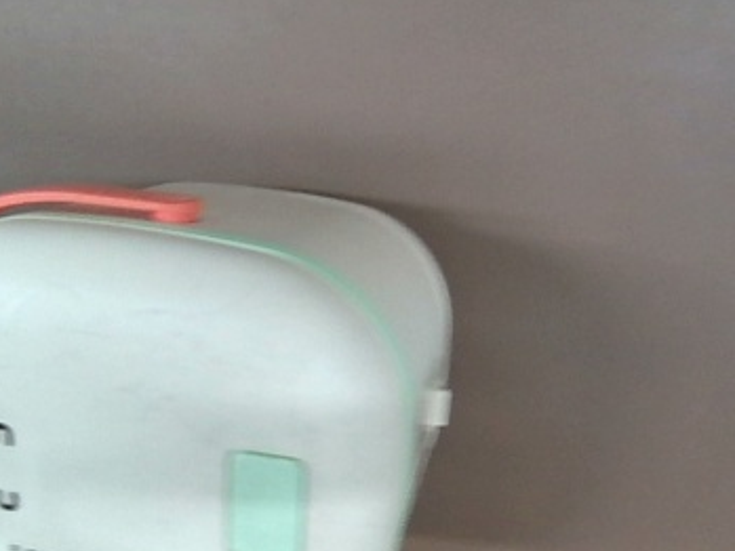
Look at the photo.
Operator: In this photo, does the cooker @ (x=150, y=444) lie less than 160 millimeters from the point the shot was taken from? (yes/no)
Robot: No.
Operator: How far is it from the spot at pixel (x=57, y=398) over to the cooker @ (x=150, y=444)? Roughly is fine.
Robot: It's about 34 millimeters.
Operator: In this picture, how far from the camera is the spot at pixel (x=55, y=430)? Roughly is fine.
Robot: About 286 millimeters.
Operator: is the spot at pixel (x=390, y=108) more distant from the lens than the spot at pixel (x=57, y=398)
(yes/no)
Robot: Yes.
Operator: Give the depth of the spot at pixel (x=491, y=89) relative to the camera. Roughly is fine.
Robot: Estimated at 404 millimeters.
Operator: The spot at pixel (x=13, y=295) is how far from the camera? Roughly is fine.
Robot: It's roughly 280 millimeters from the lens.
